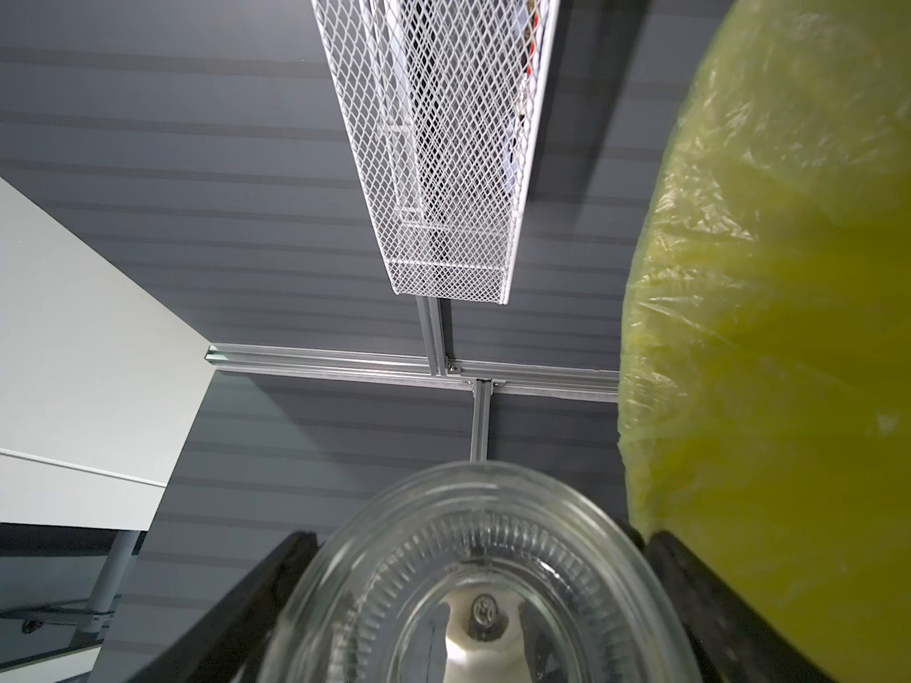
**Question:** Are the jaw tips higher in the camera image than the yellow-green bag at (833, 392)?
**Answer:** no

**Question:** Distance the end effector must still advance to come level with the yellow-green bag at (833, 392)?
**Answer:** 0.075 m

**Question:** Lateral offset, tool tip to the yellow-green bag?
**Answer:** right 0.149 m

